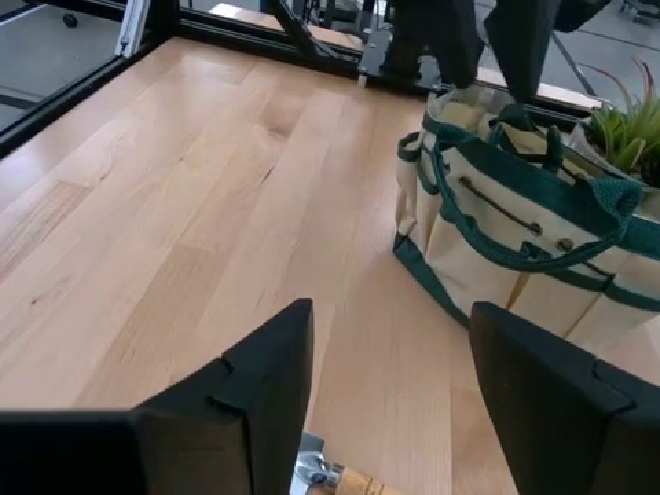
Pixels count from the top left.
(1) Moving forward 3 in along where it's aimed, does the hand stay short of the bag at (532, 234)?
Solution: yep
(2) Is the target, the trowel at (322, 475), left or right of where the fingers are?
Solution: left
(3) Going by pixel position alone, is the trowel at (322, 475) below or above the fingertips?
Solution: below
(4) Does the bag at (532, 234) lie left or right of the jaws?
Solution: right
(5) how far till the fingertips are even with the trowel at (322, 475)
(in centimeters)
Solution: roughly 9.7 cm
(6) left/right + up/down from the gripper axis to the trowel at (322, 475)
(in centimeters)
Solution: 3.0 cm to the left and 15.6 cm down
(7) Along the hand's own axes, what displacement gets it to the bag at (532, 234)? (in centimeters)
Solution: 9.9 cm to the right, 3.4 cm down and 16.7 cm forward
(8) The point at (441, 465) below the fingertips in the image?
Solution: yep
